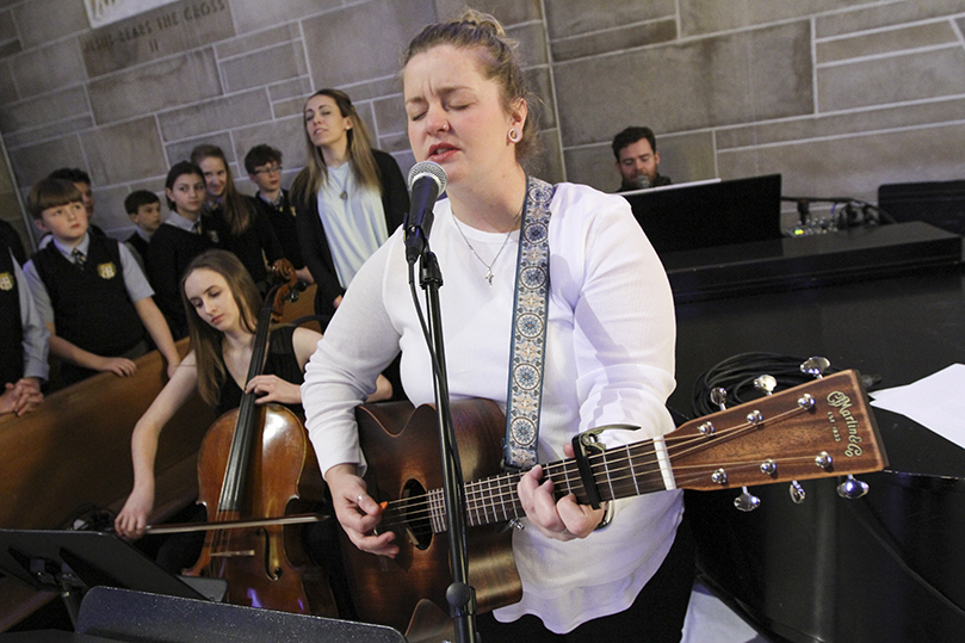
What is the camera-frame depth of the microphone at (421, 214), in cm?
85.8
